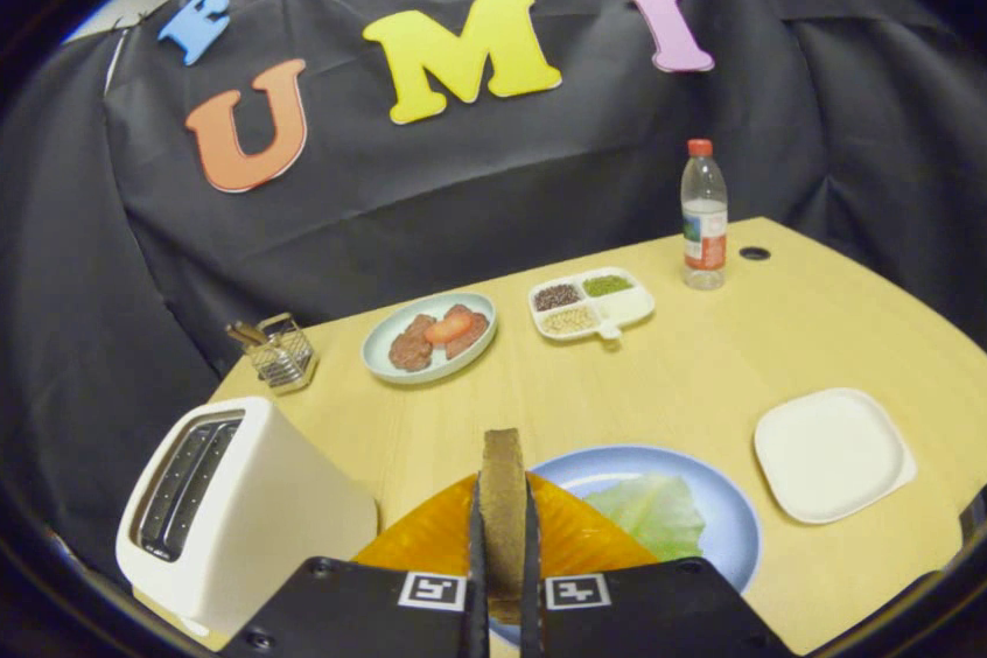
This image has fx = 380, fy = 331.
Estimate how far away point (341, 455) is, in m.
0.351
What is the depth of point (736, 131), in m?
0.690
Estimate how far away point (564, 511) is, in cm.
10.8
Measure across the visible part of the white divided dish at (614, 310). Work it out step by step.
True span ≈ 16.8 cm
Edge pixels: (534, 319), (650, 295)
Span in pixels = √((650 - 534)² + (319 - 295)²) = 118 px
